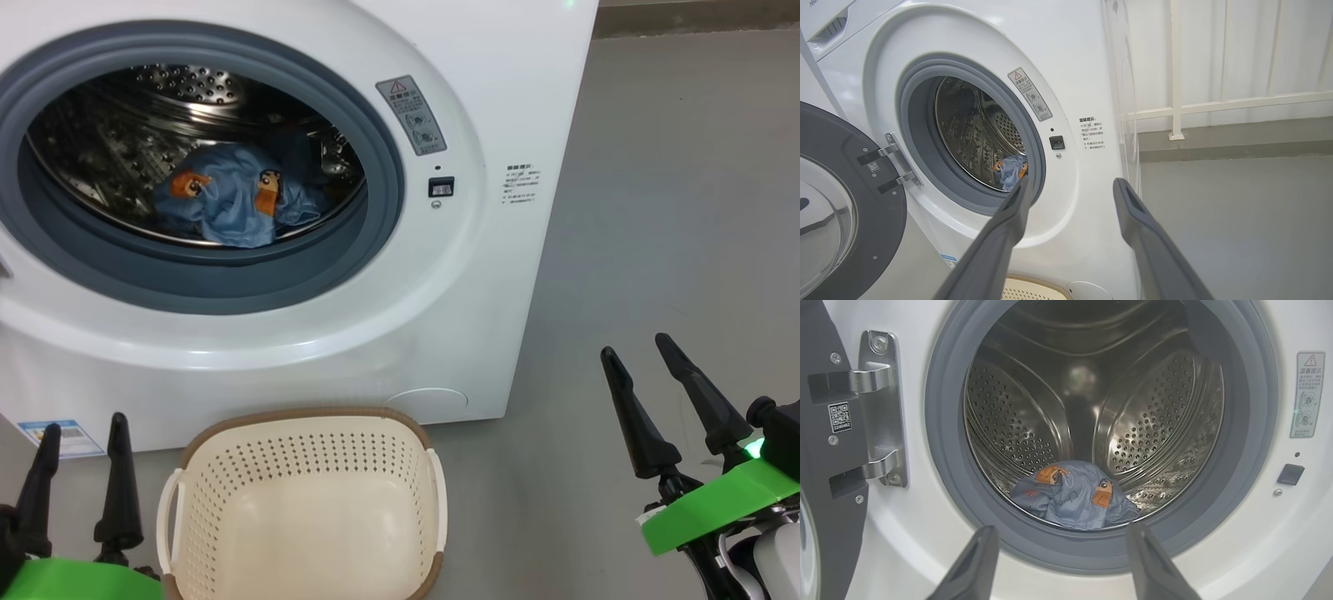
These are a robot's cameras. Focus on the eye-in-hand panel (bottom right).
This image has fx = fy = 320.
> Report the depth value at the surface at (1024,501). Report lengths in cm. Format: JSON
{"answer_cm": 45}
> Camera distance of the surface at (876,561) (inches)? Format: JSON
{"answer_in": 13}
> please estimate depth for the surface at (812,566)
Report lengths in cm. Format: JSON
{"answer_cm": 15}
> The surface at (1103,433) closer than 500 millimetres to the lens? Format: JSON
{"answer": false}
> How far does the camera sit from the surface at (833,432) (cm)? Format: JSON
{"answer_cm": 22}
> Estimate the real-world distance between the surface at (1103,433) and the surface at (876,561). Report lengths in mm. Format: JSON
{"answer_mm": 448}
